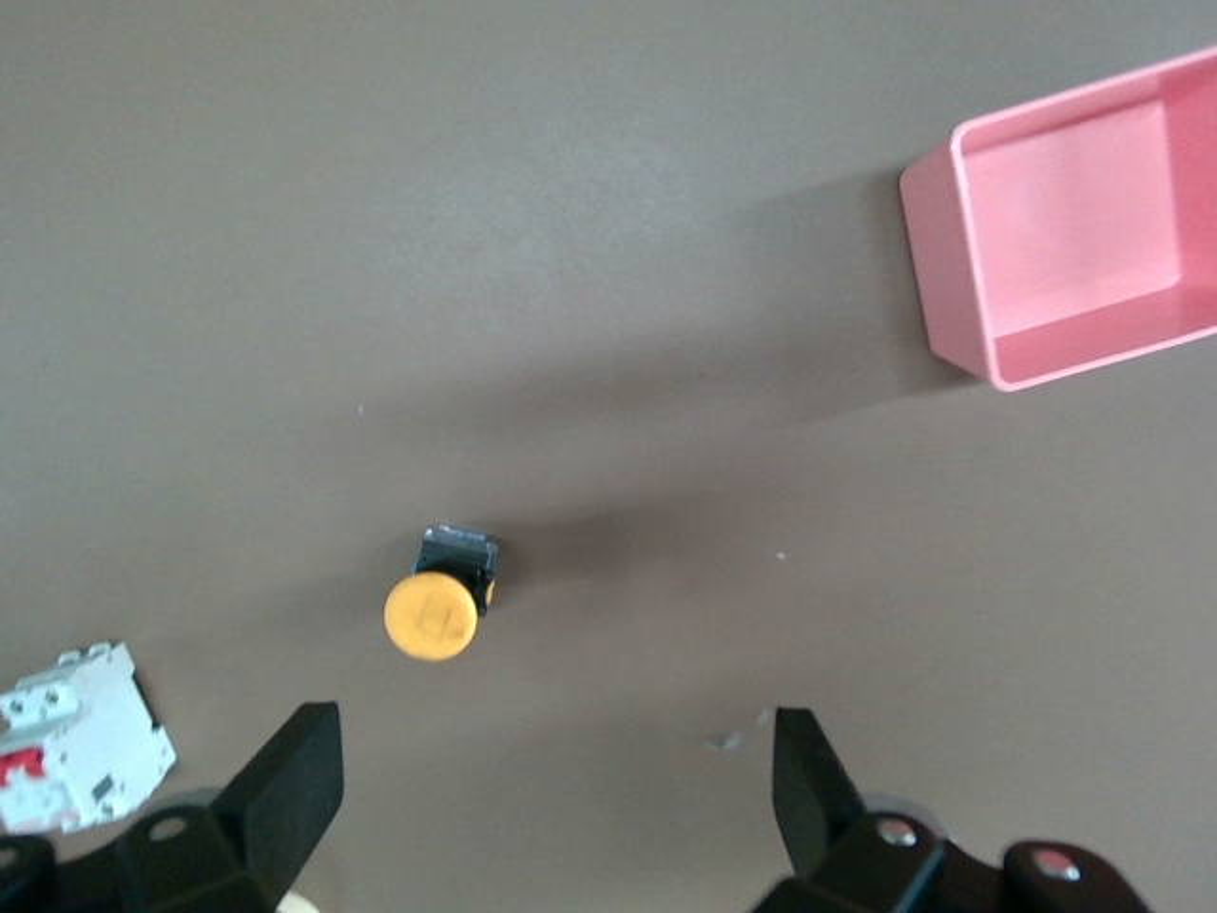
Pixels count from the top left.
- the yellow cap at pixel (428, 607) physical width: 39 millimeters.
